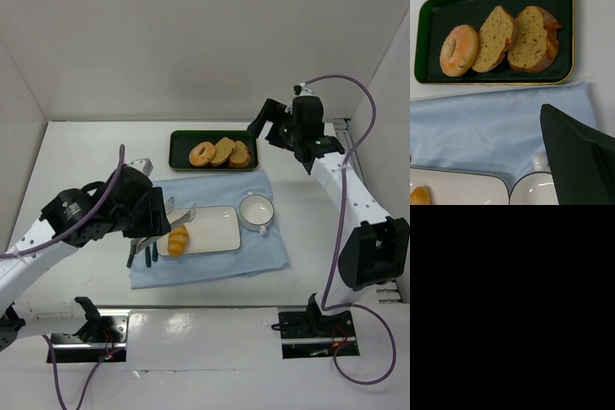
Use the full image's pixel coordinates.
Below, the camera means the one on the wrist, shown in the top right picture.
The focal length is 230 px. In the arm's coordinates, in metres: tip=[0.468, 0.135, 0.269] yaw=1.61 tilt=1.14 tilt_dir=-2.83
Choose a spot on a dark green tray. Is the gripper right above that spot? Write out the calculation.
Dark green tray: pixel (422, 39)
Going straight down, the gripper lands at: (557, 118)
Error right in the picture ~ -0.267 m
Error up in the picture ~ 0.169 m
Picture right, in the arm's axes = (cos(yaw), sin(yaw)) = (cos(1.61), sin(1.61)) = (-0.039, 0.999)
Picture up, in the arm's axes = (-sin(yaw), cos(yaw)) = (-0.999, -0.039)
Move = error right * picture right + error up * picture up = -0.267 * (-0.039, 0.999) + 0.169 * (-0.999, -0.039) = (-0.158, -0.273) m
Target = tip + move = (0.468, 0.135) + (-0.158, -0.273) = (0.310, -0.138) m
Distance to move = sqrt((-0.158)**2 + (-0.273)**2) = 0.315 m
Lined up (within 0.02 m)? 0.315 >= 0.02, so no
